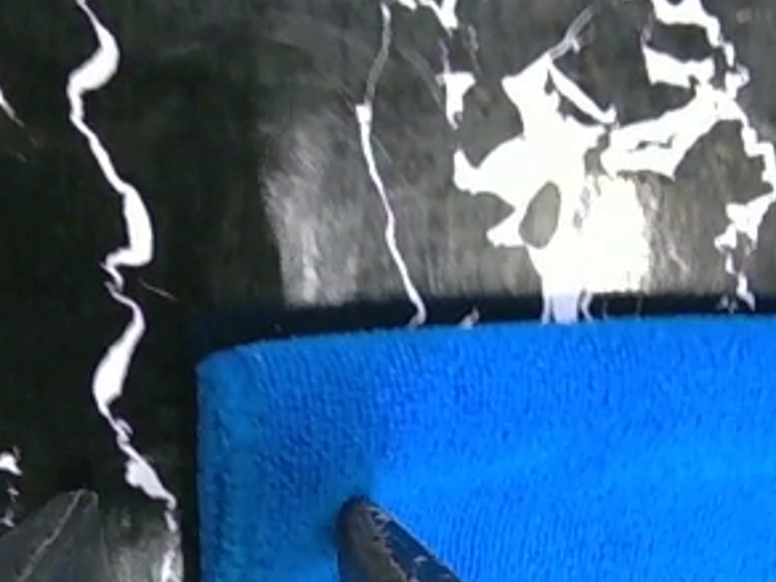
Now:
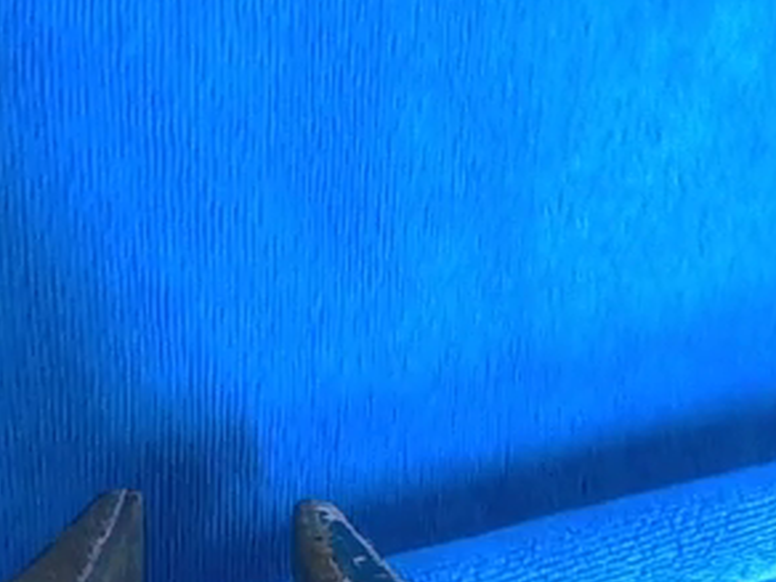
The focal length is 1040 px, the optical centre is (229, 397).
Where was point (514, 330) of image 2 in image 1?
out of view
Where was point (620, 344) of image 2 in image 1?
out of view
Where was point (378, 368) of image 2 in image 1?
out of view
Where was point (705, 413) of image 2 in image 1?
out of view
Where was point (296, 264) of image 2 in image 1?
out of view
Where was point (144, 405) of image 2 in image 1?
out of view
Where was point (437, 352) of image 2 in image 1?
out of view
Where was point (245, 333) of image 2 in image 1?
out of view
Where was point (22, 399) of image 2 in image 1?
out of view
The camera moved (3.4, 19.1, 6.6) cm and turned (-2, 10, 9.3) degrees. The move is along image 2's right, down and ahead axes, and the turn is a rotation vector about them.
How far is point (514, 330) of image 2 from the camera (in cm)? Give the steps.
Same point in image 1: out of view, so can't triangulate
Depth by eye ≈ 17.6 cm
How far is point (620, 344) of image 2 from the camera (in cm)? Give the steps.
Same point in image 1: out of view, so can't triangulate
Depth by eye ≈ 18.6 cm
